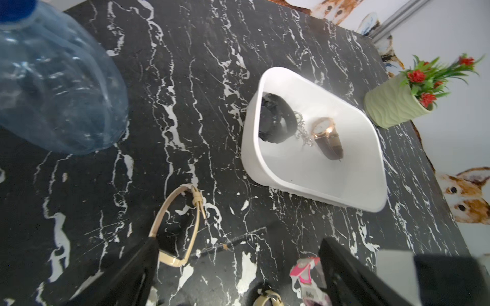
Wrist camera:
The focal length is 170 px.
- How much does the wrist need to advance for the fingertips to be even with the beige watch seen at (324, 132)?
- 22.1 centimetres.
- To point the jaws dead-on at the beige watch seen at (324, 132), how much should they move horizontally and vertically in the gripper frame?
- Right 15.0 centimetres; down 2.4 centimetres.
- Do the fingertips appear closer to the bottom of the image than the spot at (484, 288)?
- No.
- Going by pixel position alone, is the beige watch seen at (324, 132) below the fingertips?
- No.
